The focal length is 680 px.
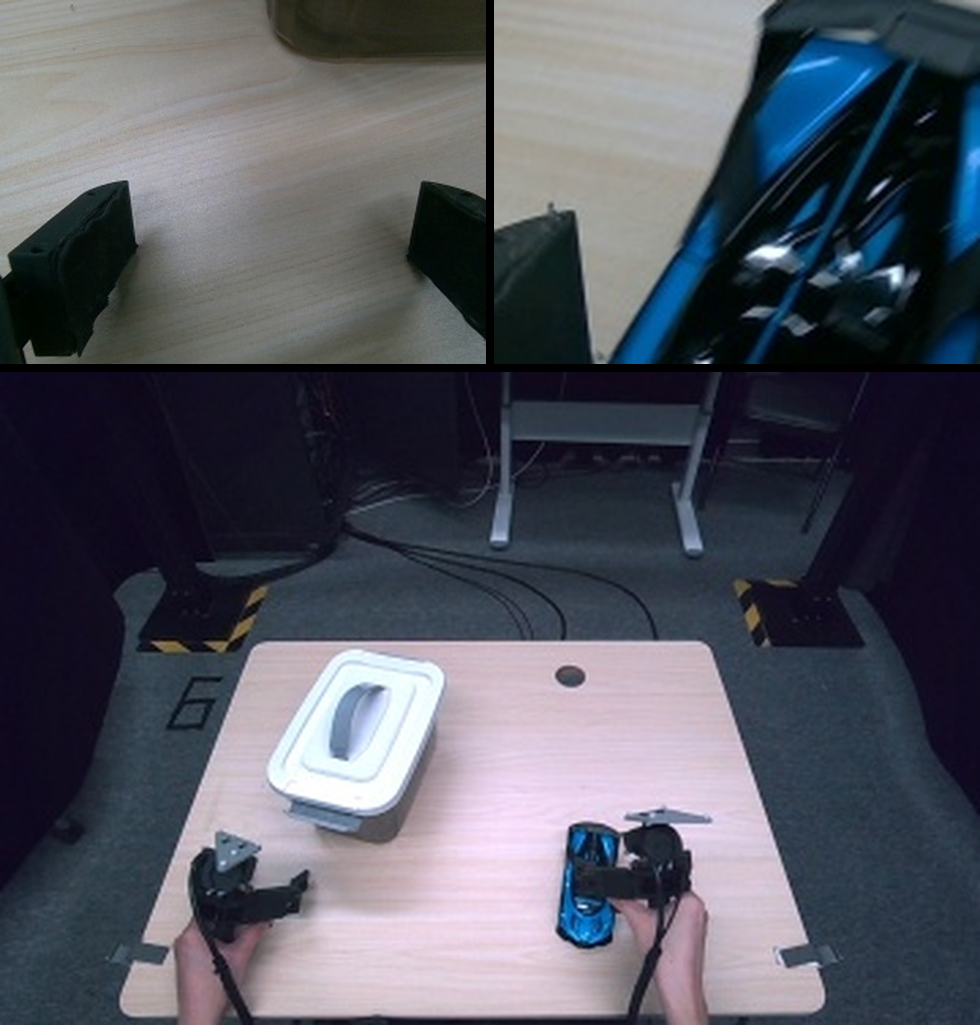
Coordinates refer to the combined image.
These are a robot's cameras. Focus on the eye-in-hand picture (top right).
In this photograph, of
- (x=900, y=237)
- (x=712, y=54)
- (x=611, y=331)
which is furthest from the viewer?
(x=712, y=54)

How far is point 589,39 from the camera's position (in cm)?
20.2

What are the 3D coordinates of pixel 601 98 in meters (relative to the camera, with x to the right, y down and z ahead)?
(-0.036, -0.022, 0.191)

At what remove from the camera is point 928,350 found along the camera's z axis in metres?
0.10

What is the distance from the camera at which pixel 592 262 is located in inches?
6.76

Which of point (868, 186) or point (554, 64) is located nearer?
point (868, 186)

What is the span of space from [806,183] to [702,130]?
7.3 cm

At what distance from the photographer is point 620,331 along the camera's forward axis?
0.16 metres

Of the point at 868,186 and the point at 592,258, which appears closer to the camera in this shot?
the point at 868,186

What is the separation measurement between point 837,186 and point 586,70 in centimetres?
11.3

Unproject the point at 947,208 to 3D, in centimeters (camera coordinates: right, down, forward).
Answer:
(3.2, 0.4, 9.9)

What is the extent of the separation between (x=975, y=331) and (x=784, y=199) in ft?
0.12

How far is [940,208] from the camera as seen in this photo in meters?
0.10

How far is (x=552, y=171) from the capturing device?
187mm

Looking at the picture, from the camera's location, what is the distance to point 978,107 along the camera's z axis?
103 millimetres

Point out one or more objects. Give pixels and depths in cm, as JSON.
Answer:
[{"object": "toy car", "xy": [853, 337], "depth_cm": 9.7}]

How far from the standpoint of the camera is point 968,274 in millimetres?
97

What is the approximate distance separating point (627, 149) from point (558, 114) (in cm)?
2.6
